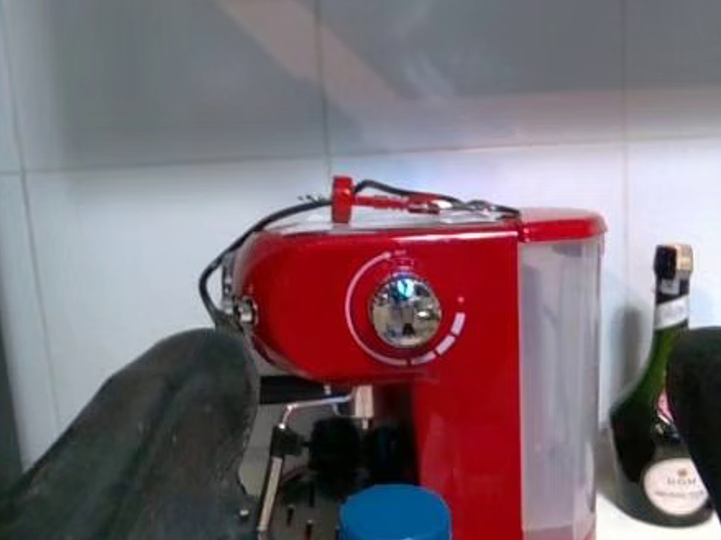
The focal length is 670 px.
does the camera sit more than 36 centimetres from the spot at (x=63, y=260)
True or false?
True.
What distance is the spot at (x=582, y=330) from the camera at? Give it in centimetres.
Roughly 44.4 centimetres.
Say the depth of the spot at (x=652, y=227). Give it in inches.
Roughly 24.9 inches.
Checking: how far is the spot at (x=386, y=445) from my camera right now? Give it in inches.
Roughly 18.7 inches.
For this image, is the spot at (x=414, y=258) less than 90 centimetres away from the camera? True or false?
True.
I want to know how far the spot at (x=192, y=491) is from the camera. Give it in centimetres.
Roughly 7.6 centimetres.
